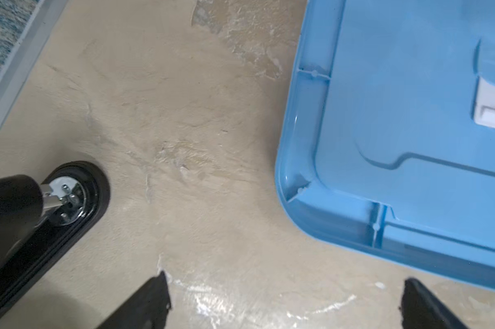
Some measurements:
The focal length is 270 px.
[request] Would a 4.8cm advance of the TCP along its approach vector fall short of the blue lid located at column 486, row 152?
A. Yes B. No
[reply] A
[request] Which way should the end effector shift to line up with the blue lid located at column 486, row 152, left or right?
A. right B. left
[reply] A
